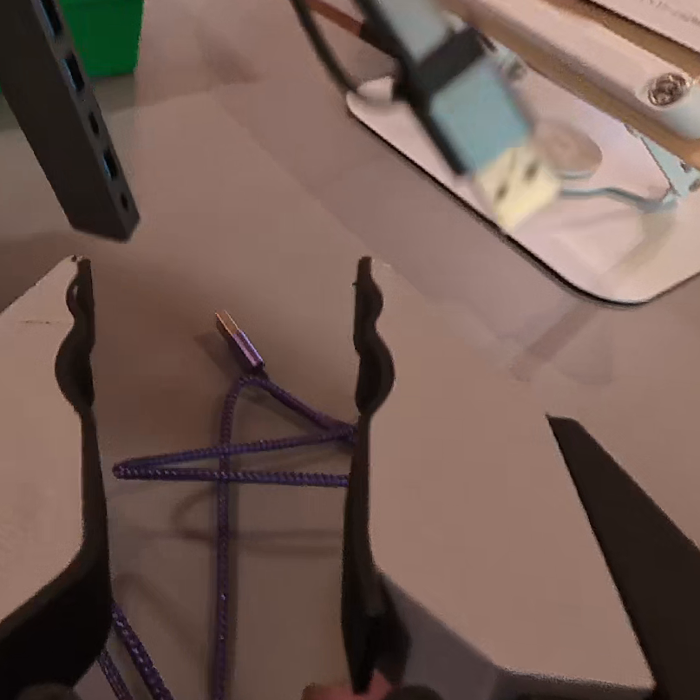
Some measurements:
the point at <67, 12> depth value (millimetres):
374
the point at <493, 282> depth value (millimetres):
370
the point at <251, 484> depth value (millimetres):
258
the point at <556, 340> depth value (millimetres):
351
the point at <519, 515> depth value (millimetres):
83
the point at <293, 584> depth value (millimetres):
237
